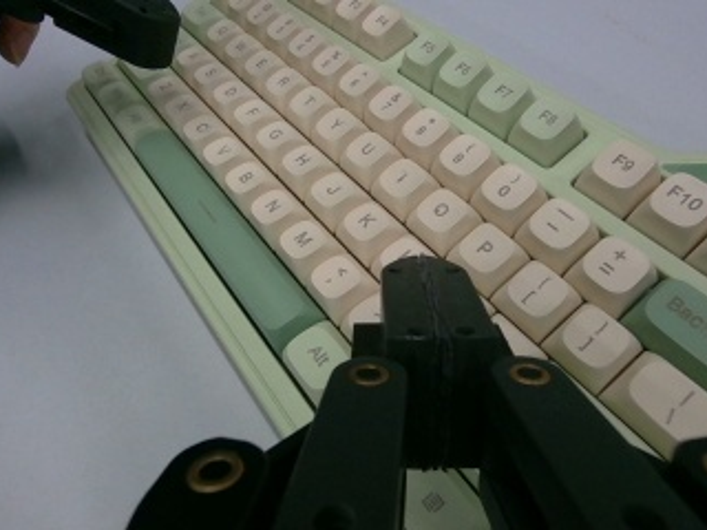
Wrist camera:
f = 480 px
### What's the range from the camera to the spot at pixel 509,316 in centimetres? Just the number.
13.0

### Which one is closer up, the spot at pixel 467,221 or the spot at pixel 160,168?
spot at pixel 467,221

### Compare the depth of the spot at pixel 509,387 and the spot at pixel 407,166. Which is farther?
spot at pixel 407,166

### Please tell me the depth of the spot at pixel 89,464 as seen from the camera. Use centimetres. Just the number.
16.0

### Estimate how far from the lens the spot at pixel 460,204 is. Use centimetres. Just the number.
14.6

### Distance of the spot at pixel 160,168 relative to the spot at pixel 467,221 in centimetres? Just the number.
12.2

